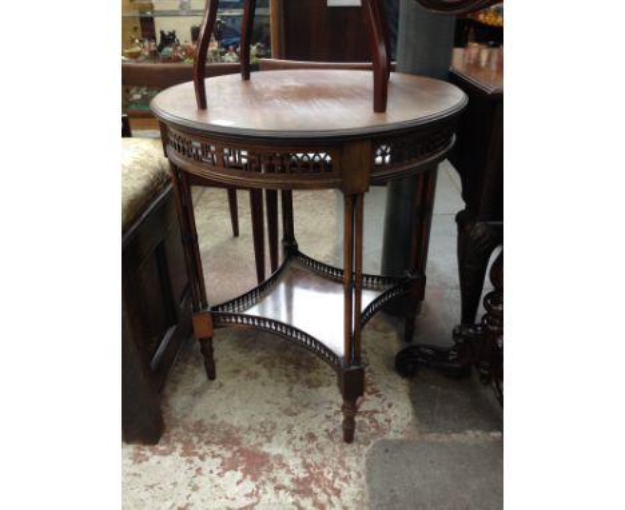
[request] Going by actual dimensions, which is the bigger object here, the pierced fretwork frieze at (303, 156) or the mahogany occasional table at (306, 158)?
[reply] The mahogany occasional table
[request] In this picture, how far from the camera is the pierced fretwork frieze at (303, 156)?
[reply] 131 cm
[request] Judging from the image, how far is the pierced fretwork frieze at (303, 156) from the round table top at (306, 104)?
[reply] 17 cm
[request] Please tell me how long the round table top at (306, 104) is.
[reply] 66 cm
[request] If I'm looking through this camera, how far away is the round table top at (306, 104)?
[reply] 142 cm
